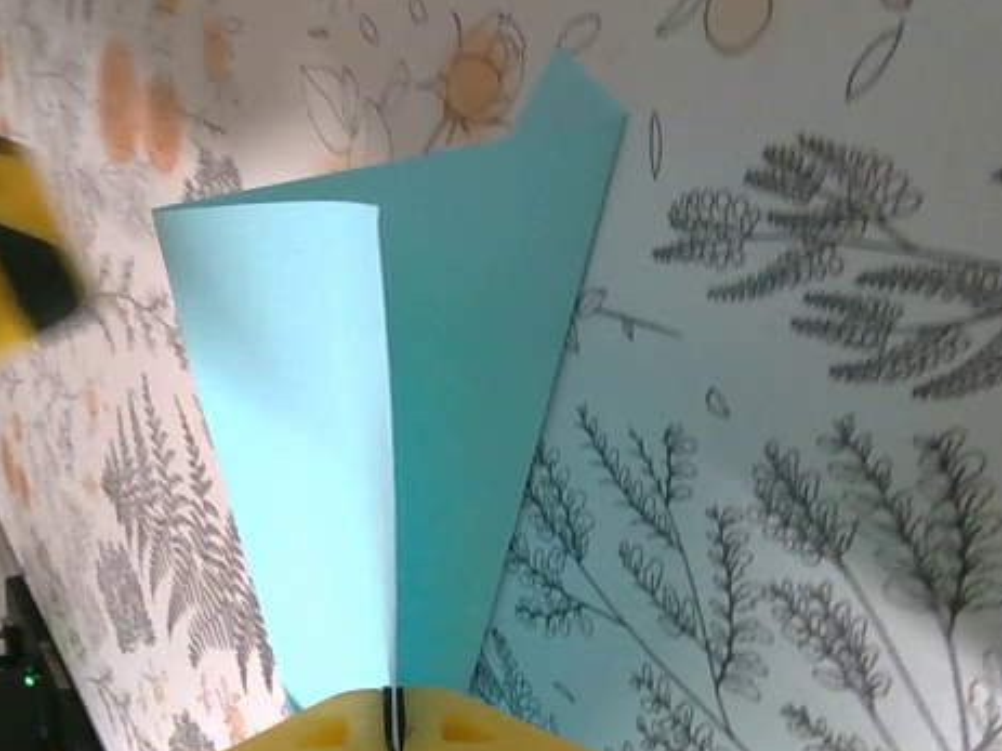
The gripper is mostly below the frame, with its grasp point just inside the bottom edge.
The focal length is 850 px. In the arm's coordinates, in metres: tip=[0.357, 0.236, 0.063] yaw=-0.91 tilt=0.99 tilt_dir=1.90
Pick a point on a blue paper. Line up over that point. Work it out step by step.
Blue paper: at (485, 228)
Where the gripper would land: (683, 618)
Gap right in the picture ≈ -0.023 m
Gap up in the picture ≈ 0.056 m
Picture right, in the arm's axes = (cos(yaw), sin(yaw)) = (cos(-0.91), sin(-0.91)) = (0.614, -0.790)
Picture up, in the arm's axes = (-sin(yaw), cos(yaw)) = (0.790, 0.614)
Move = gap right × picture right + gap up × picture up = -0.023 × (0.614, -0.790) + 0.056 × (0.790, 0.614) = (0.030, 0.053) m
Target = tip + move = (0.357, 0.236) + (0.030, 0.053) = (0.387, 0.289) m
Length of the move = √(0.030² + 0.053²) = 0.061 m
Lined up before moving (within 0.02 m)? 0.061 ≥ 0.02, so no
